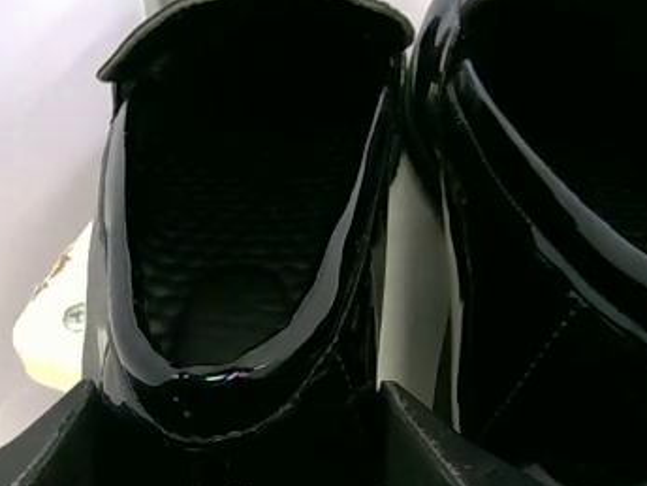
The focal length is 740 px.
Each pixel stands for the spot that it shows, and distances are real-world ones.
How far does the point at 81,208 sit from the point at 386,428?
0.32 metres

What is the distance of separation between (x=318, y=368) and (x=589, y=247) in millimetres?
53

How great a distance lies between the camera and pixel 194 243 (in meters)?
0.20

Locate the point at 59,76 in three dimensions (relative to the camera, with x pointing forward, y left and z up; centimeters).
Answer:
(37.1, 13.3, 8.4)

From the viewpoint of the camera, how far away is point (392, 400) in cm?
13.6

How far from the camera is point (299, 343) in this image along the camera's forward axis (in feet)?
0.41

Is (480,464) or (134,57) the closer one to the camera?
(480,464)

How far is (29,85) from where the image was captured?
0.35m

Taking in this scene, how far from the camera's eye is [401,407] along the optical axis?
131 millimetres

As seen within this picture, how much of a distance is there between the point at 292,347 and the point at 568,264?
0.05 metres

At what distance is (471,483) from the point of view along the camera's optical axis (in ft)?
0.31

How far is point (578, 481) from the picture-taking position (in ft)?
0.49

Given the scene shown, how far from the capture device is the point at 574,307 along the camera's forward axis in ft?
0.46

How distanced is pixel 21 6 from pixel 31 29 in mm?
12

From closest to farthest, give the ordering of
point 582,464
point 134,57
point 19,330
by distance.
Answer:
point 582,464, point 134,57, point 19,330

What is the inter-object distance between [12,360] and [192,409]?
0.30 metres

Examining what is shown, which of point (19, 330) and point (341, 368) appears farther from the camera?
point (19, 330)

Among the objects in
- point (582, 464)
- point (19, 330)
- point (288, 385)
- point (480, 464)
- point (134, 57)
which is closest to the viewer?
point (480, 464)

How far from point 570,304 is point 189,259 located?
97mm

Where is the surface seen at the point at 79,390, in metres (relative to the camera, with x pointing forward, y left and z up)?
(0.134, 0.046, -0.028)

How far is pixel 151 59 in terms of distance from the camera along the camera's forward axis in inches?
7.54

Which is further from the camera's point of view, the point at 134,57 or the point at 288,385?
the point at 134,57

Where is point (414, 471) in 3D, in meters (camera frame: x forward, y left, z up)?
(0.113, -0.014, -0.035)
